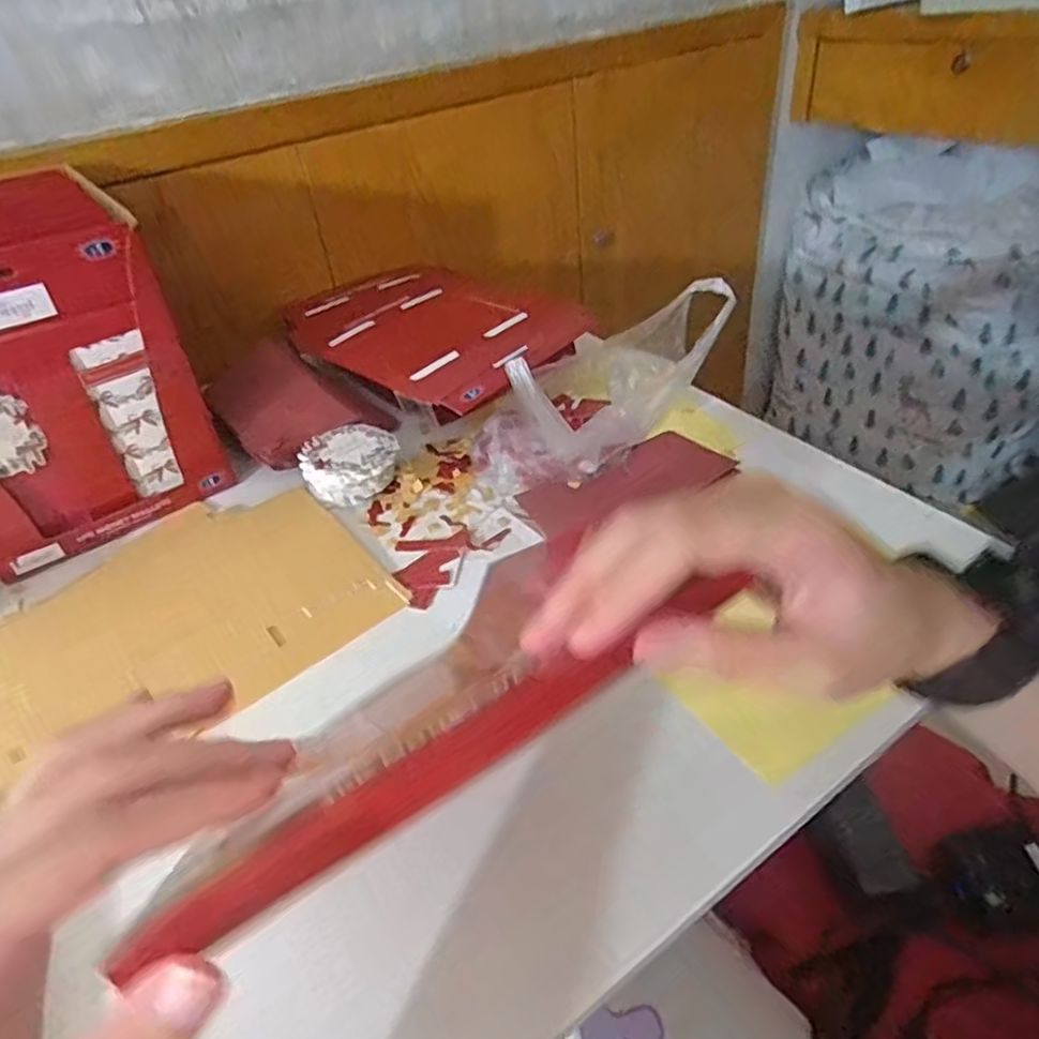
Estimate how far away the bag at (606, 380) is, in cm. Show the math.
Edge pixels: (475, 441), (722, 330)
Real span ≈ 24.1 cm
Apparent span = √((722 − 475)² + (441 − 330)²) = 271 px
Focal length ≈ 710 px
Distance from the camera = focal length × real span / apparent span = 710 × 24.1 / 271 = 63.1 cm
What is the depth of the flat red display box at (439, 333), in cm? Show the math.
Edge pixels: (286, 317), (590, 327)
Real span ≈ 32.9 cm
Apparent span = √((590 − 286)² + (327 − 317)²) = 304 px
Distance from the camera = focal length × real span / apparent span = 710 × 32.9 / 304 = 76.8 cm
